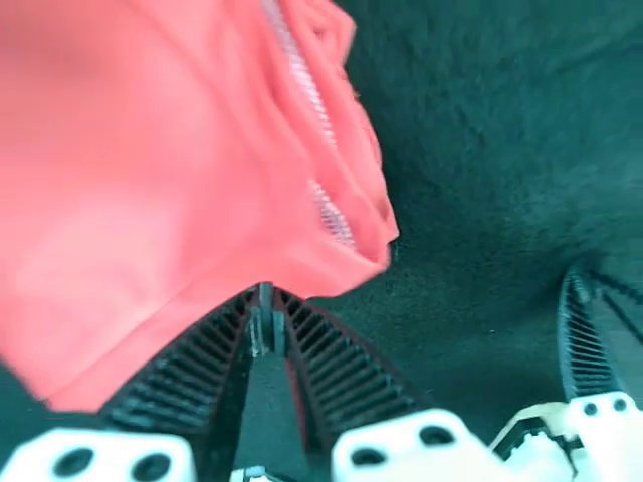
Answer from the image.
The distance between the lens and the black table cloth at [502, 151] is 7.3 inches.
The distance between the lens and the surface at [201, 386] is 3.5 inches.
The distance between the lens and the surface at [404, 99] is 7.0 inches.
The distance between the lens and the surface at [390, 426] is 3.1 inches.
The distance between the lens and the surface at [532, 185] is 7.5 inches.
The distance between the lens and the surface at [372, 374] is 3.7 inches.
